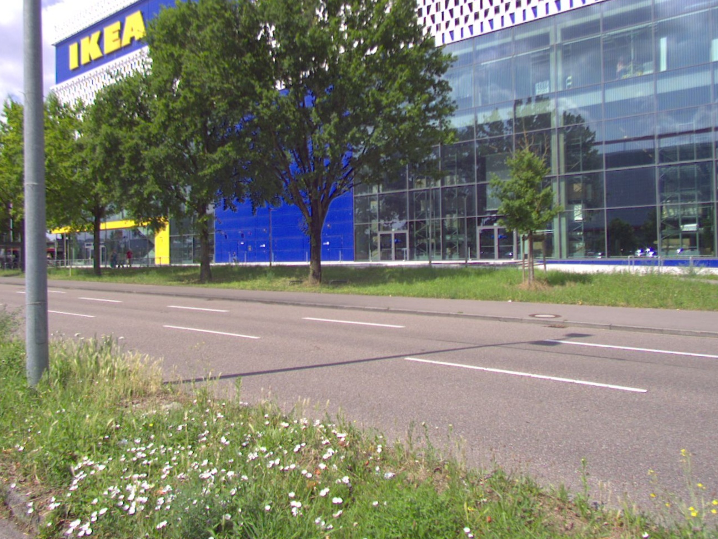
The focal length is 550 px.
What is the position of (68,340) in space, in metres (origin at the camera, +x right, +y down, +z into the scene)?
(-5.17, 1.24, 9.55)

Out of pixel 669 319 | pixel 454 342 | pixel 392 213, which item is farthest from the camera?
pixel 392 213

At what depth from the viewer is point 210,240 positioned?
97.8 feet

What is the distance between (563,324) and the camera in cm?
1363

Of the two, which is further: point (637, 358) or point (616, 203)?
point (616, 203)

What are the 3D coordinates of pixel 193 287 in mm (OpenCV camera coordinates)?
(-9283, 973, 30479)

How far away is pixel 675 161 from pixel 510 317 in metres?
22.8

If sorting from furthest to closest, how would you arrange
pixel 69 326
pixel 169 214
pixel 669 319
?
pixel 169 214
pixel 669 319
pixel 69 326

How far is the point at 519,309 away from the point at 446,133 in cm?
1173

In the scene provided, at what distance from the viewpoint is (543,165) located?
20179 millimetres

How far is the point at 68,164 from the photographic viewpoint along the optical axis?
33.3 metres

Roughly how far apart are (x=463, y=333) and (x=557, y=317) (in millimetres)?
3752

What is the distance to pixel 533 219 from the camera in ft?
64.4

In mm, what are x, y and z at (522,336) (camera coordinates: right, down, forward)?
(3360, 1345, 11899)

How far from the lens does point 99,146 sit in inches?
1037

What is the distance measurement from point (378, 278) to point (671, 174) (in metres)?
17.8

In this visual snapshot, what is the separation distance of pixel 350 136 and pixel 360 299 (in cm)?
613

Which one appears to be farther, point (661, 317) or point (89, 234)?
point (89, 234)

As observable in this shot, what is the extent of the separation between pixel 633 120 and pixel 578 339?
26.1m

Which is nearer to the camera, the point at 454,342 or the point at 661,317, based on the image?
the point at 454,342

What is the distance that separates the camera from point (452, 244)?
57312 millimetres

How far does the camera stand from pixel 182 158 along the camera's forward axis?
2884 cm

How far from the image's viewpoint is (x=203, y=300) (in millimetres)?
22169
